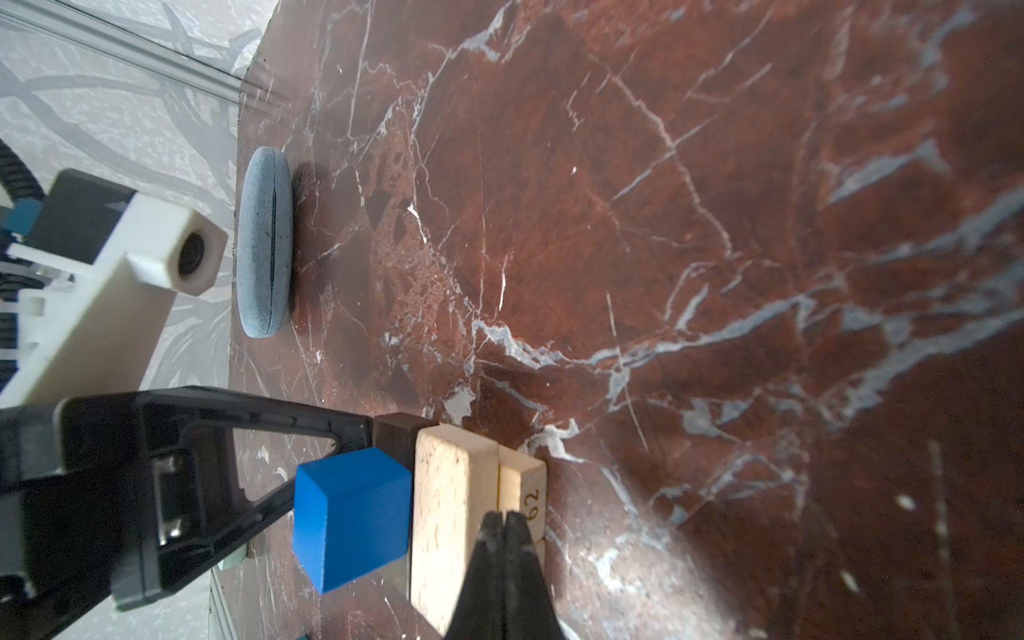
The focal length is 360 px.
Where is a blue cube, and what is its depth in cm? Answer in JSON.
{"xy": [353, 489], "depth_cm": 11.7}
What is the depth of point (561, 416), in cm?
12.2
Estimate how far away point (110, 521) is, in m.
0.121
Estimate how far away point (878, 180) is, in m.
0.071
